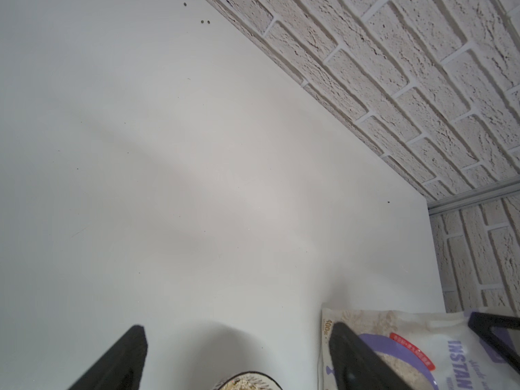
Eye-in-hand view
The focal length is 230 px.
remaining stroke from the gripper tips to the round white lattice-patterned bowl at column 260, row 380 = 6.4 centimetres
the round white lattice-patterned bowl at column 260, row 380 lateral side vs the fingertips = right
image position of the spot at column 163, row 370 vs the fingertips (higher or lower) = lower
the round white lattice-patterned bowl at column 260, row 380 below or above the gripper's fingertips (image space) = below
